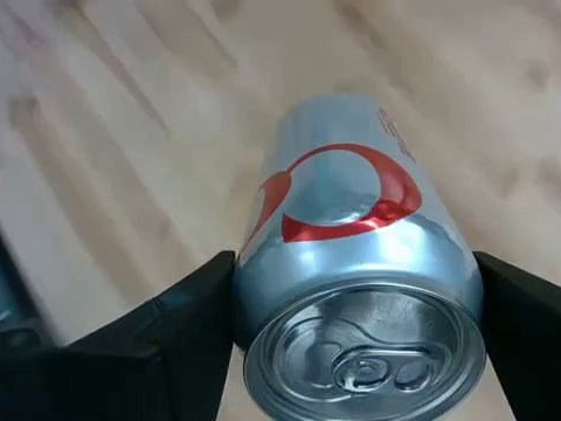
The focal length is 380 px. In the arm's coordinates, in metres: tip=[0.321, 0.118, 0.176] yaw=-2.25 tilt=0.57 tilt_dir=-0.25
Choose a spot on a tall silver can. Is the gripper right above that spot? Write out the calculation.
Tall silver can: at (359, 282)
Spot straight below the gripper: (366, 271)
Gap right in the image ≈ 0.003 m
Gap up in the image ≈ -0.002 m
Image right, in the arm's axes = (cos(yaw), sin(yaw)) = (cos(-2.25), sin(-2.25)) = (-0.628, -0.778)
Image up, in the arm's axes = (-sin(yaw), cos(yaw)) = (0.778, -0.628)
Move = gap right × image right + gap up × image up = 0.003 × (-0.628, -0.778) + (-0.002) × (0.778, -0.628) = (-0.003, -0.001) m
New position = tip + move = (0.321, 0.118) + (-0.003, -0.001) = (0.318, 0.117) m
Length of the move = √((-0.003)² + (-0.001)²) = 0.003 m
Lined up (within 0.02 m)? 0.003 < 0.02, so yes
